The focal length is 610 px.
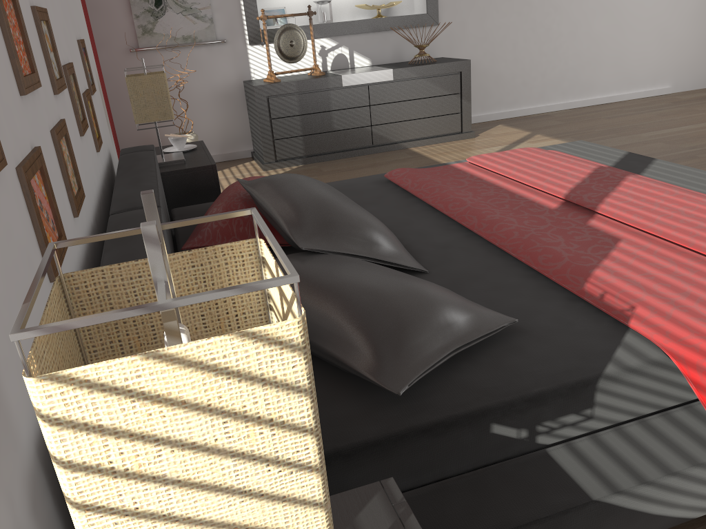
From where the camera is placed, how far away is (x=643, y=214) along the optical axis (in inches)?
75.9

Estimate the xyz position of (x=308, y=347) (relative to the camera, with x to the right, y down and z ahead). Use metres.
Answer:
(-0.03, 0.06, 0.43)

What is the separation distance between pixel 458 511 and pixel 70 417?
0.87 m

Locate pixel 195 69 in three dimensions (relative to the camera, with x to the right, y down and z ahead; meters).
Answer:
(-1.20, -1.49, 4.67)

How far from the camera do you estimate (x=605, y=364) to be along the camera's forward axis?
4.16 feet

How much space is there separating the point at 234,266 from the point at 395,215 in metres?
1.76

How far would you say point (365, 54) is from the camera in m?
5.02

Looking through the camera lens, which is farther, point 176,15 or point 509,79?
point 509,79

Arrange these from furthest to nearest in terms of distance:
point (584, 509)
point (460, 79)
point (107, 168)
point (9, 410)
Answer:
point (460, 79) → point (107, 168) → point (584, 509) → point (9, 410)

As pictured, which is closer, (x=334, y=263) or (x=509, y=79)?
(x=334, y=263)

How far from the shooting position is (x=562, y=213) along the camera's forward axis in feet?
6.81

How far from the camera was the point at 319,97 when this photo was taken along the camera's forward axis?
14.7ft

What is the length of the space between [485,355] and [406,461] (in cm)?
33

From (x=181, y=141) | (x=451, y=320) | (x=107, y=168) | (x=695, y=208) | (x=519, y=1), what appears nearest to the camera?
(x=451, y=320)

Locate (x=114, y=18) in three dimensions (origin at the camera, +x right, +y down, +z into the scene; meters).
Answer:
(-1.71, -1.77, 4.38)

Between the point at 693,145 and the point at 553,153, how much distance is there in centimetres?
192

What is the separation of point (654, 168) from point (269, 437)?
2.58 m

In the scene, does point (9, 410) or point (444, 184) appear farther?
point (444, 184)

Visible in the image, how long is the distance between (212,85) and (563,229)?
11.6 ft

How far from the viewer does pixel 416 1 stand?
205 inches

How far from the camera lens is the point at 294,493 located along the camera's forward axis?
46 centimetres

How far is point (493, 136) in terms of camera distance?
4.93 metres

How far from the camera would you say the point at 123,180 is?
2057 mm
